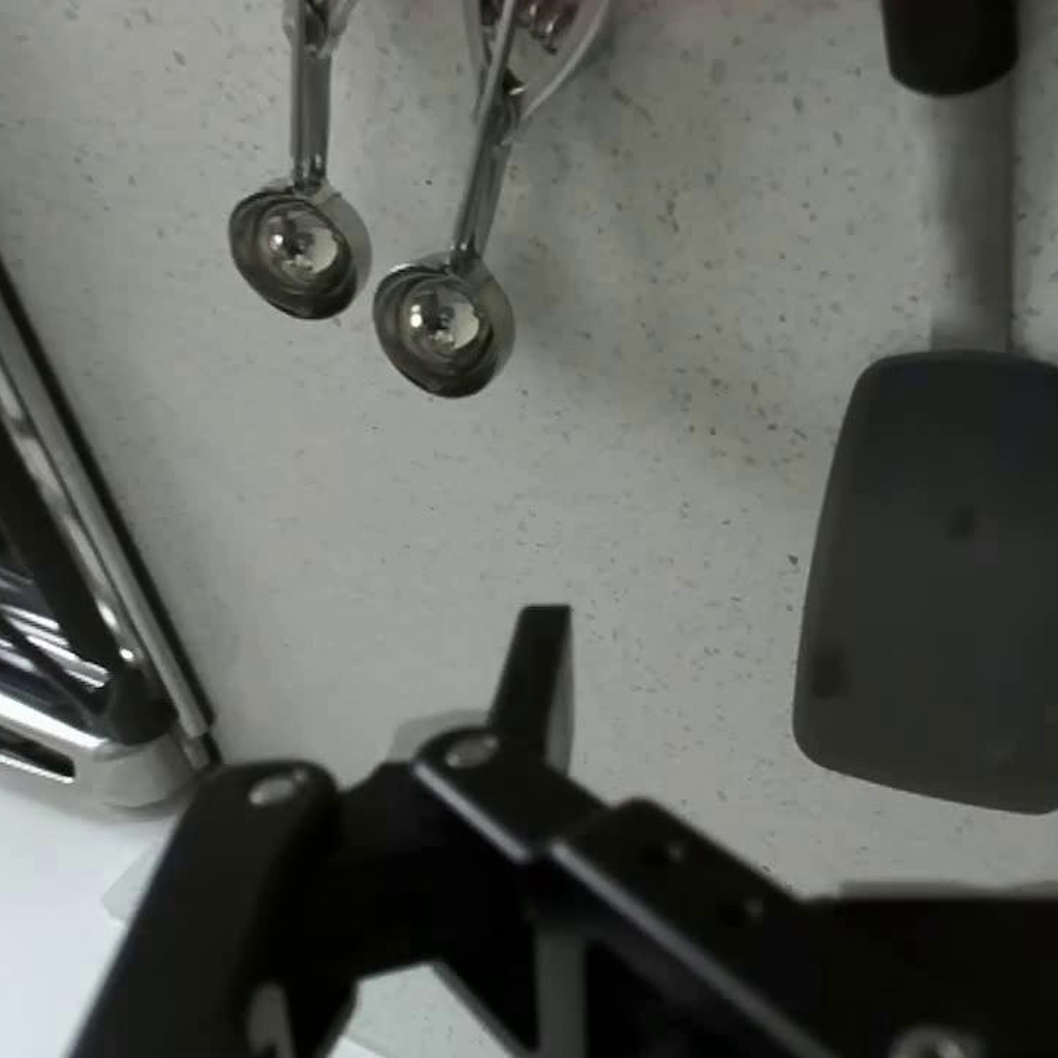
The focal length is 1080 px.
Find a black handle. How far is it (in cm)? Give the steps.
Pixel: (942, 68)
Edges: (886, 47), (1017, 47)
Size in the image = 1017 - 886 = 131 px
True size ≈ 2.7 cm
Distance = focal length · true size / size in the image = 1080 · 2.7 / 131 = 22.3 cm
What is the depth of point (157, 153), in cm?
36.8
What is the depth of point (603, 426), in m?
0.356
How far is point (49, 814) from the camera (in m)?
0.687
